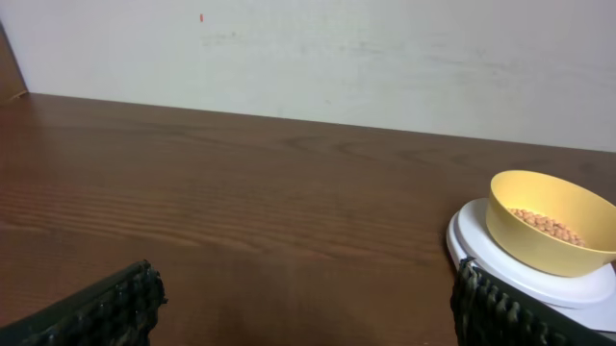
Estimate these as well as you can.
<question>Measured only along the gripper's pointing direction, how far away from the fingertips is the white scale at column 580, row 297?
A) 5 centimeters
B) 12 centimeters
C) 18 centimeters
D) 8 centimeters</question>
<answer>B) 12 centimeters</answer>
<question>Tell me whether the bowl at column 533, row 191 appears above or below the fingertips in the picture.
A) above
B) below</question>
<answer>A) above</answer>
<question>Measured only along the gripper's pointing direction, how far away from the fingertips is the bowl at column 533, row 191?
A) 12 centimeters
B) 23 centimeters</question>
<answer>B) 23 centimeters</answer>
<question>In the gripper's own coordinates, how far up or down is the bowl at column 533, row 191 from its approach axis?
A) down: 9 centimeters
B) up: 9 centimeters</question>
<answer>A) down: 9 centimeters</answer>
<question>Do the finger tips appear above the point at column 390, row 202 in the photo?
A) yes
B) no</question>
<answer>B) no</answer>
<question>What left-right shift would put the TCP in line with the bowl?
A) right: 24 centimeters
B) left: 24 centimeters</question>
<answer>A) right: 24 centimeters</answer>
